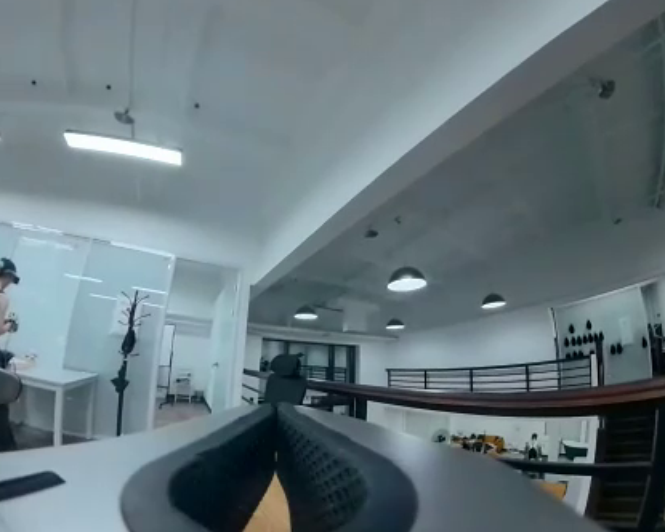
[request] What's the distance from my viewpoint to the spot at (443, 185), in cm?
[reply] 353.5
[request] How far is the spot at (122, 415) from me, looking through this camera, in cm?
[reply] 200.3
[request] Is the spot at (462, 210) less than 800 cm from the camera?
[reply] yes
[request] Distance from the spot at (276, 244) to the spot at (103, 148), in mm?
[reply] 2309
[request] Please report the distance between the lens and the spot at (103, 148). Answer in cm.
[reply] 173.2
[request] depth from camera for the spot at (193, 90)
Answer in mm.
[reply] 2346
